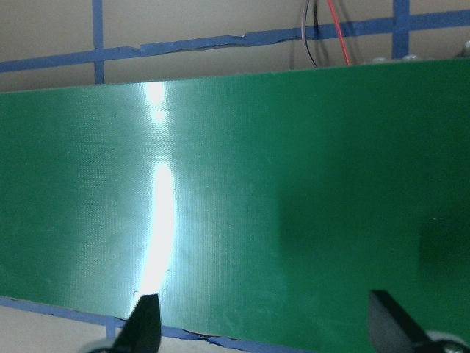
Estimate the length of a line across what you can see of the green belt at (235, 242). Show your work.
Real size ≈ 14.8 cm
Endpoints: (235, 76), (235, 337)
Size in the image = 337 − 76 = 261 px
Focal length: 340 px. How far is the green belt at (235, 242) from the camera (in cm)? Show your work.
Depth = focal length × real size ÷ size in the image = 340 × 14.8 ÷ 261 = 19.3 cm
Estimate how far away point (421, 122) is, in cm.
16.0
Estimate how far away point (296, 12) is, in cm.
24.0
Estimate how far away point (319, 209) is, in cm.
18.0
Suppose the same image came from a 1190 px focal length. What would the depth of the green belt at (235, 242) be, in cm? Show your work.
Depth = focal length × real size ÷ size in the image = 1190 × 14.8 ÷ 261 = 67.5 cm
